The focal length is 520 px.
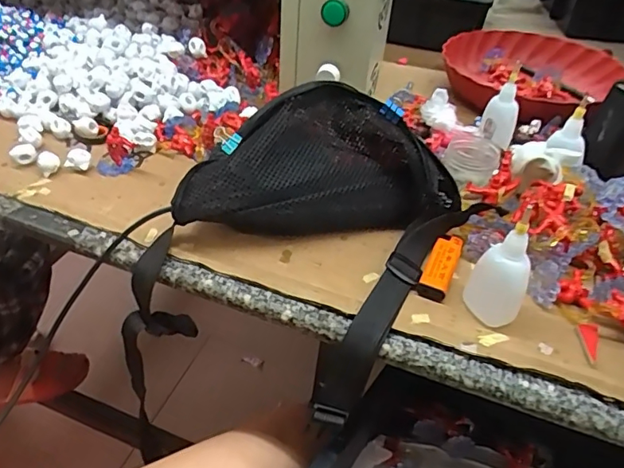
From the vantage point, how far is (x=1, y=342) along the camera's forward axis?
2.861 feet

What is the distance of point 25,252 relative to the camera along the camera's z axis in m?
0.783

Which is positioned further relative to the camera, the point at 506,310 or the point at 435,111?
the point at 435,111

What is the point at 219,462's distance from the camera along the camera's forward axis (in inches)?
20.08

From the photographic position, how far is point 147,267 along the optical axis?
469 mm

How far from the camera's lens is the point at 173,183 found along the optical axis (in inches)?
21.81

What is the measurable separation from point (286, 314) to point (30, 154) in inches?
13.77

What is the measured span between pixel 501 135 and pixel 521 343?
0.307 metres

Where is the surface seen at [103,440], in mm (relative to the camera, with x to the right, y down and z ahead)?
(-413, 408, 1013)

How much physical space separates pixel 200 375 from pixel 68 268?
417mm

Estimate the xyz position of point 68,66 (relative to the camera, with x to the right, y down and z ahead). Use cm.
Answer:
(-32.1, -22.1, 67.5)

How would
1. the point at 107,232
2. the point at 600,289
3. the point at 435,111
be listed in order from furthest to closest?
1. the point at 435,111
2. the point at 107,232
3. the point at 600,289

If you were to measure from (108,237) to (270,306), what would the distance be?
0.581 feet

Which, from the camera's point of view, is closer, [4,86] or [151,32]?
[4,86]

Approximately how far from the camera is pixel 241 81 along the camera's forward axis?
2.325ft

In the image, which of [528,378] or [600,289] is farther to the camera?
[600,289]

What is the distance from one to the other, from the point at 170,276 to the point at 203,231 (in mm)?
55

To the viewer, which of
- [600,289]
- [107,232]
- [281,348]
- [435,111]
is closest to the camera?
[600,289]

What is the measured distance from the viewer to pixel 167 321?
19.94 inches

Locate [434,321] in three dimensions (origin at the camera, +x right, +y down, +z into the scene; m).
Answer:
(0.097, 0.070, 0.423)

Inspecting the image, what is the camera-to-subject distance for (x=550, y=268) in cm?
44.1

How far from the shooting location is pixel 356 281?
0.449 m

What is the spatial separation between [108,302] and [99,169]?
0.560 meters
